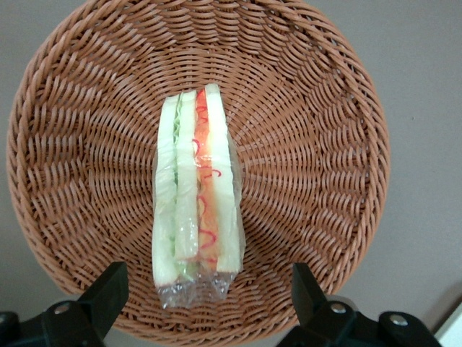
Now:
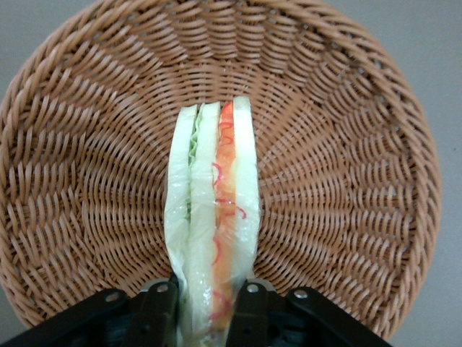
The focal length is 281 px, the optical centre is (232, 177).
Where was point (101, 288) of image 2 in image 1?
[107, 245]
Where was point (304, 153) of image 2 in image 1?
[278, 122]
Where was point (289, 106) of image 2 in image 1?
[265, 82]
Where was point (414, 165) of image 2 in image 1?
[367, 127]
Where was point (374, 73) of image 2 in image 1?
[330, 49]
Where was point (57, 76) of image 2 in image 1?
[66, 59]
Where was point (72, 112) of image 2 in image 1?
[79, 91]
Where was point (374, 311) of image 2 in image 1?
[338, 254]
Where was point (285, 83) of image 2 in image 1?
[261, 62]
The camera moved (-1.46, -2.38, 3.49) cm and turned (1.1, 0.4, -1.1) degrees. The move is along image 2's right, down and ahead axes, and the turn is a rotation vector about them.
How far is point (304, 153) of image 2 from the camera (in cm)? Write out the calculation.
Same point in image 1: (278, 122)
Lens distortion: small
Corrected for the turn = (278, 122) rotated by (-1.1, -0.4, 1.1) degrees = (277, 129)
Parallax in x = 277 - 304 = -27 px
Pixels from centre = 277 - 232 = 45 px
Depth = (focal length * move right - pixels from centre * move ahead) / parallax = (281 * (-1.46) - 45 * 3.49) / (-27) = (-410.26 - 157.05) / (-27) = -567.31 / (-27) = 21.0 cm
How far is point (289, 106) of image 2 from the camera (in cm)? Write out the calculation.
Same point in image 1: (265, 82)
Lens distortion: small
Corrected for the turn = (265, 82) rotated by (-1.1, -0.4, 1.1) degrees = (265, 89)
Parallax in x = 265 - 289 = -24 px
Pixels from centre = 265 - 232 = 33 px
Depth = (focal length * move right - pixels from centre * move ahead) / parallax = (281 * (-1.46) - 33 * 3.49) / (-24) = (-410.26 - 115.17) / (-24) = -525.43 / (-24) = 21.9 cm
